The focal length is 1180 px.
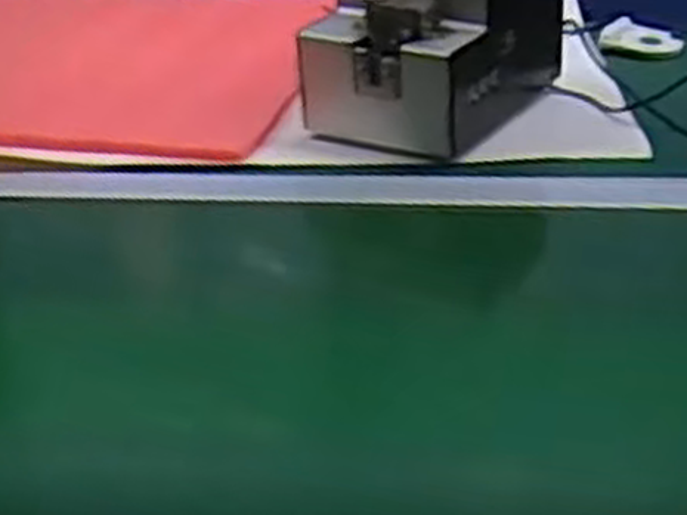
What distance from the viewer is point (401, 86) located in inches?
31.88

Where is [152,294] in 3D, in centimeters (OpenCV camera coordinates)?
(-21.1, 4.1, 132.1)

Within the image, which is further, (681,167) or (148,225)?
(148,225)

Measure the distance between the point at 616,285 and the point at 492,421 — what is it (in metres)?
0.191

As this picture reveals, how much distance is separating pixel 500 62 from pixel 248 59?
0.374 m

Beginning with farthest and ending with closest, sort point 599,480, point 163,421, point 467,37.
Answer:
point 163,421 > point 599,480 > point 467,37

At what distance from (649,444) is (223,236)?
50.5 cm

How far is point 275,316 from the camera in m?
1.281

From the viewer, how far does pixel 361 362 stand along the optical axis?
124.2cm

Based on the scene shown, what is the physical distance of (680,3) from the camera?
46.27 inches

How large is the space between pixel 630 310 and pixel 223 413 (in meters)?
0.449

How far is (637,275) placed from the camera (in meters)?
1.199

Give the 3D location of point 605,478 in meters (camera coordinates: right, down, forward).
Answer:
(0.269, 0.228, 1.192)

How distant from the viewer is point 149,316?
132.4 centimetres

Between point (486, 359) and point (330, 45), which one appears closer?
point (330, 45)

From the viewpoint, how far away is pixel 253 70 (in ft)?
3.730

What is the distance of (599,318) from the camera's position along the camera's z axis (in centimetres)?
120.8

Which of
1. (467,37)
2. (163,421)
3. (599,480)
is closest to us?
(467,37)

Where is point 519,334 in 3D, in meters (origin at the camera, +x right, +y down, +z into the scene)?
(0.183, 0.080, 1.220)

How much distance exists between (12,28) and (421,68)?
53.9 centimetres

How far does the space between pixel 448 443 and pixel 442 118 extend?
0.511 m

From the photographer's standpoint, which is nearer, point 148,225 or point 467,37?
point 467,37

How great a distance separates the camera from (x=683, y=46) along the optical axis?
40.49 inches
